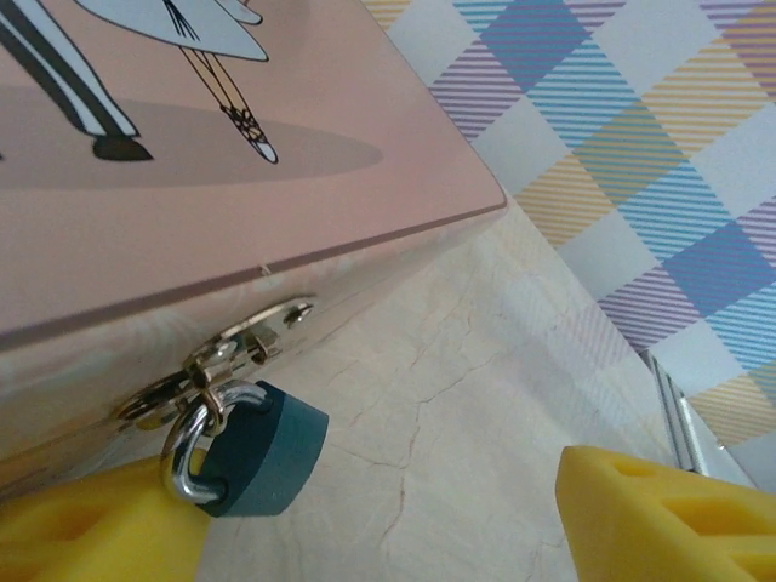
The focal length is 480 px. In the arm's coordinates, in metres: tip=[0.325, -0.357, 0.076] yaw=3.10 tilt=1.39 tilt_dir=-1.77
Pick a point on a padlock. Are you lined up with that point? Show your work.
Padlock: at (261, 450)
Going straight down, the gripper lands at: (237, 558)
Gap right in the picture ≈ -0.025 m (measured in the arm's xy plane; from this camera angle, the point appears right of the landing spot)
Gap up in the picture ≈ -0.003 m
Picture right, in the arm's axes = (cos(yaw), sin(yaw)) = (cos(3.10), sin(3.10)) = (-0.999, 0.042)
Picture up, in the arm's axes = (-sin(yaw), cos(yaw)) = (-0.042, -0.999)
Move = gap right × picture right + gap up × picture up = -0.025 × (-0.999, 0.042) + (-0.003) × (-0.042, -0.999) = (0.025, 0.002) m
Target = tip + move = (0.325, -0.357) + (0.025, 0.002) = (0.350, -0.355) m
Distance to move = √(0.025² + 0.002²) = 0.025 m
Lined up (within 0.02 m)? 0.025 ≥ 0.02, so no
